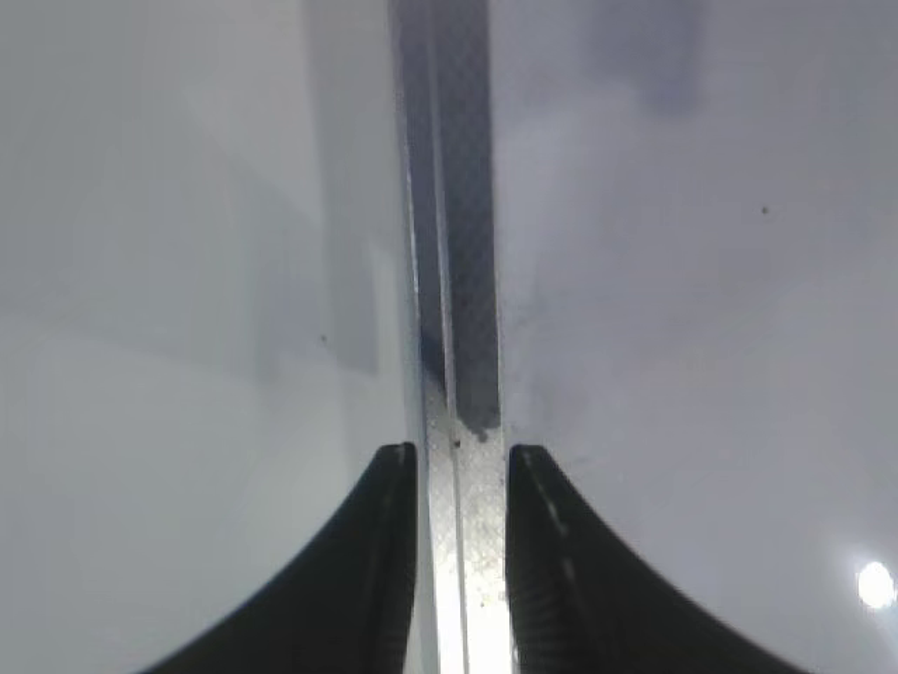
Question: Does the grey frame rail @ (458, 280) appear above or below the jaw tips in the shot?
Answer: above

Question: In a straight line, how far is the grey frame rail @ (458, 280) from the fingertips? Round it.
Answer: 4 cm

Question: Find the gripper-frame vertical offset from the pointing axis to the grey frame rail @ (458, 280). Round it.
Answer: 3 cm up

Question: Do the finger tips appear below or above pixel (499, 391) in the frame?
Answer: below

